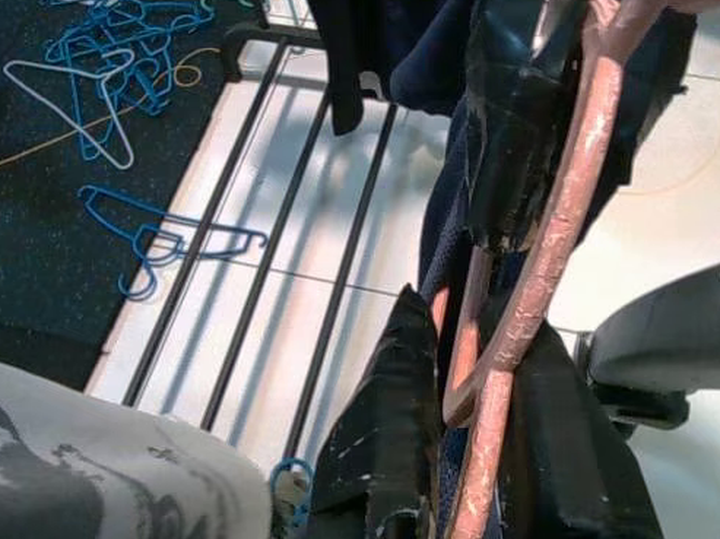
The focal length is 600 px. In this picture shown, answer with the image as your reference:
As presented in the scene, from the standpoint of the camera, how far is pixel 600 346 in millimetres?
507

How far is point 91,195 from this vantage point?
974 millimetres

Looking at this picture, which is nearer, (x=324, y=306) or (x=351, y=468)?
(x=351, y=468)

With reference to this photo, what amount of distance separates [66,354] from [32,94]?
1.666 ft

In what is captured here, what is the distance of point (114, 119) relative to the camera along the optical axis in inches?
41.13

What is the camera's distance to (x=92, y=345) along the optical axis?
2.854ft

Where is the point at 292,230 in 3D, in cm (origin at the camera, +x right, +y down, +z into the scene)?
(-10.8, -6.4, 96.2)

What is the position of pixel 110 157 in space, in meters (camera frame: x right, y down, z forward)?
(-0.420, -0.190, 1.008)

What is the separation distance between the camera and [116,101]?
3.484 ft

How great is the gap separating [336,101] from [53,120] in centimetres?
51.1

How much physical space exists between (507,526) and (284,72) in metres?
1.139

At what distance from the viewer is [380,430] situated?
66mm

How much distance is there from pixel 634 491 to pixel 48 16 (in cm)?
136.9

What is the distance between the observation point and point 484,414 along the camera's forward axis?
0.233 ft

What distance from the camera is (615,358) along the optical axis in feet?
1.536

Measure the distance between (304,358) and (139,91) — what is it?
590 mm

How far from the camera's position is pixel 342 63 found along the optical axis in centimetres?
86.5

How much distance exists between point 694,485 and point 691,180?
20.47 inches

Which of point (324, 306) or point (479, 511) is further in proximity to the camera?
point (324, 306)

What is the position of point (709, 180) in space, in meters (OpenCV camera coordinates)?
(0.613, -0.157, 0.994)
